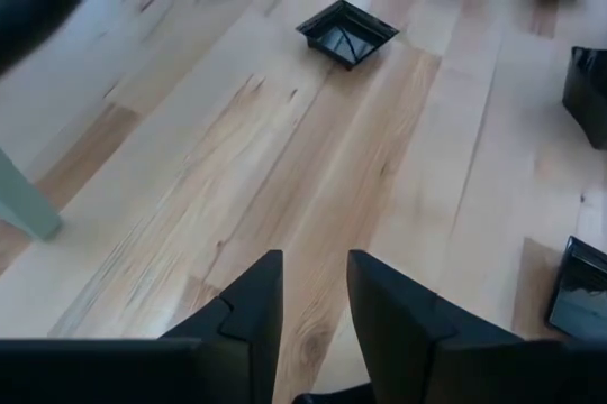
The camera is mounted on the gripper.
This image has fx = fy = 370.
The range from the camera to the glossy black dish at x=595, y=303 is 20 cm.
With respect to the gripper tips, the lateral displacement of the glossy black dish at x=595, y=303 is 16 cm to the right.
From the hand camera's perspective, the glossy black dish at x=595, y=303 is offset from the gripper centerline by 6 cm down.
